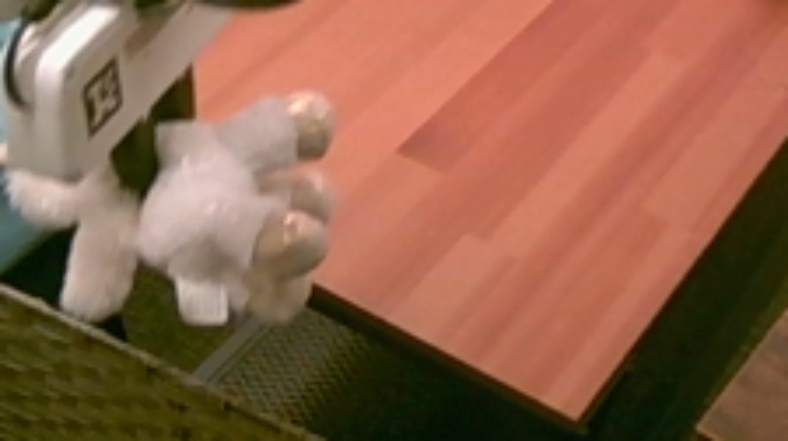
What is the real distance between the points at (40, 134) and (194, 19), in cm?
12.2
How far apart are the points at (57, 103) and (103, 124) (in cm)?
4.2
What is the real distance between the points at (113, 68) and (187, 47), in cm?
6.5
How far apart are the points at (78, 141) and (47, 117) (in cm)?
2.4
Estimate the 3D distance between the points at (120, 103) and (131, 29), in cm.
3.8
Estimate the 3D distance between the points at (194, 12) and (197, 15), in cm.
0.5
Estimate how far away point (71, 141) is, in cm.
66.1
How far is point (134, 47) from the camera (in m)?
0.697
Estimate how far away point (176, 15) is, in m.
0.724
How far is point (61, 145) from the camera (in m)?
0.655
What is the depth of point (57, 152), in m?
0.657
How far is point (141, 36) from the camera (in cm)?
70.0
